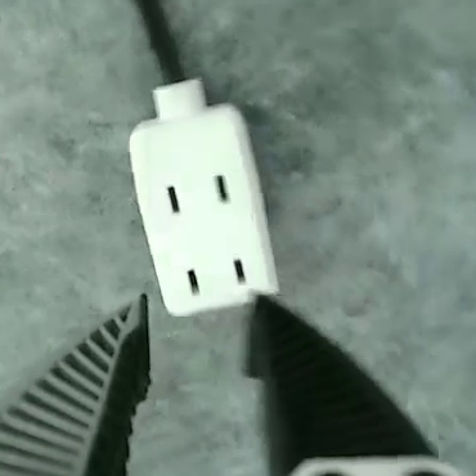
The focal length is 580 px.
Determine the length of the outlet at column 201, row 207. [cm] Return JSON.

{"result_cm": 5.4}

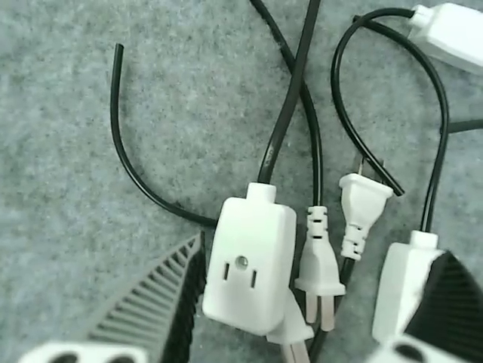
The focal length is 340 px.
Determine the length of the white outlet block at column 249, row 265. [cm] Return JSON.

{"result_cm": 5.1}

